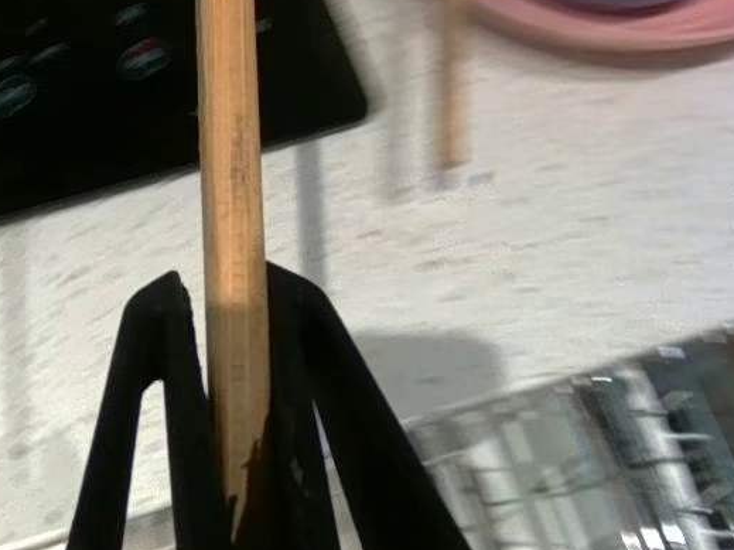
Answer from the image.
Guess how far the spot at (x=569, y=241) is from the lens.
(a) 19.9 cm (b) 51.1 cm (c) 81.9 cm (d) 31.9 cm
d
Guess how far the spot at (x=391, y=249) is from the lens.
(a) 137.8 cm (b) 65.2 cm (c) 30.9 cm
c
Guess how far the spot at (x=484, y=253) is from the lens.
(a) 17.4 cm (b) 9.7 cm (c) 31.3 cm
c
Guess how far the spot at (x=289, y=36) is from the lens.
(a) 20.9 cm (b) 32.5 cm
b
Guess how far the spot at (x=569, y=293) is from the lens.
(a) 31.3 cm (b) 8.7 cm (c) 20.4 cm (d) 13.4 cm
a
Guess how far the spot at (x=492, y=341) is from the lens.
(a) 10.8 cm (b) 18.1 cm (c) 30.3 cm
c
